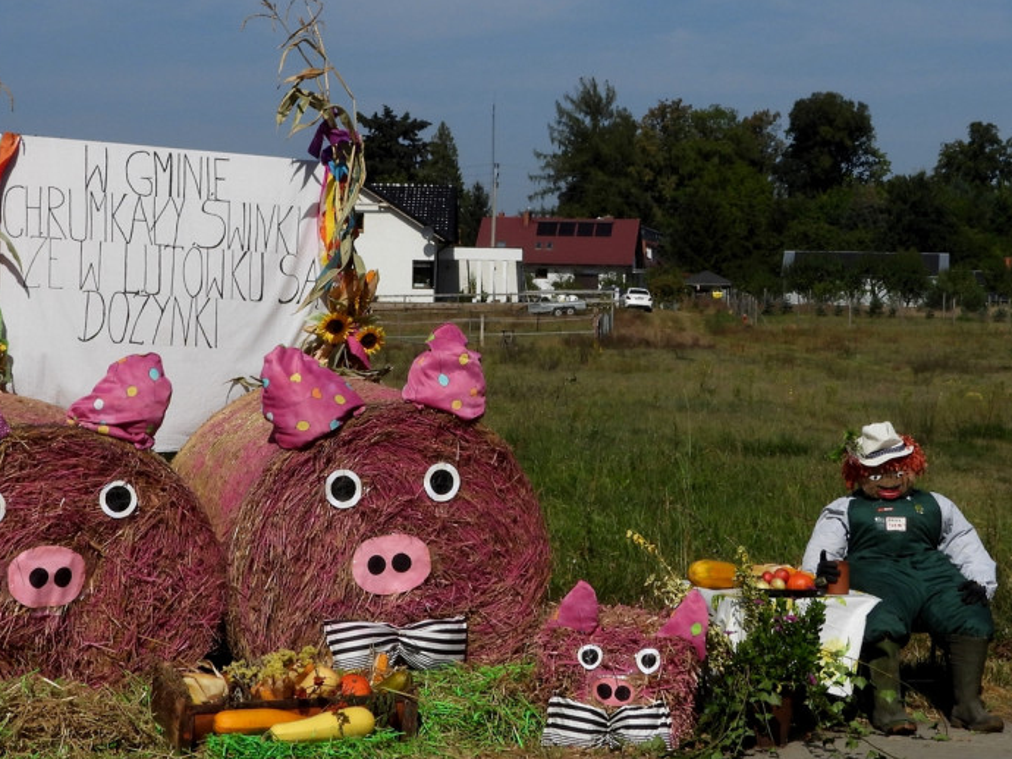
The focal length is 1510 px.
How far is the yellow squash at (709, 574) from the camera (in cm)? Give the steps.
Edges: (687, 574), (736, 574)
Actual size ≈ 22.4 cm
Size in the image = 736 - 687 = 49 px
Depth = focal length × actual size / size in the image = 1510 × 22.4 / 49 = 690.3 cm
